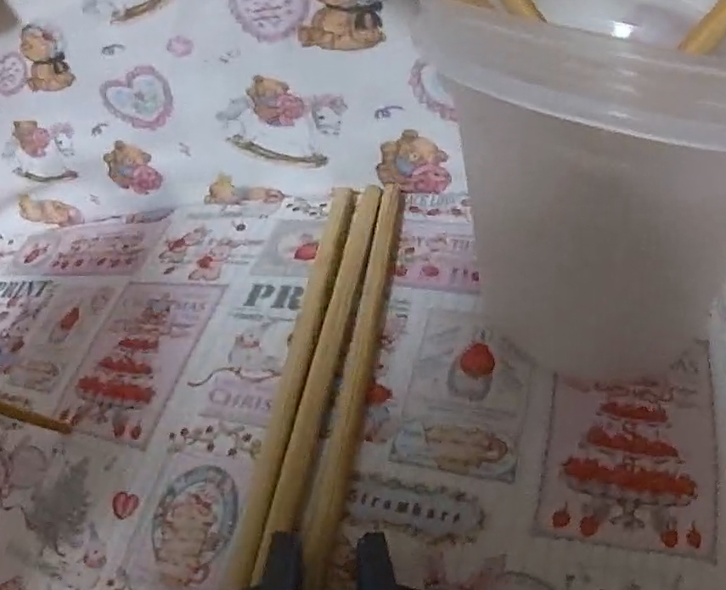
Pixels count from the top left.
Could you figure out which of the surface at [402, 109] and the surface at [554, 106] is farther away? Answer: The surface at [402, 109]
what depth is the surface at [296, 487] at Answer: 13.4 centimetres
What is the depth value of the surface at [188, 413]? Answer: 16.0 centimetres
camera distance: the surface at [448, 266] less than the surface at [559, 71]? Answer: No
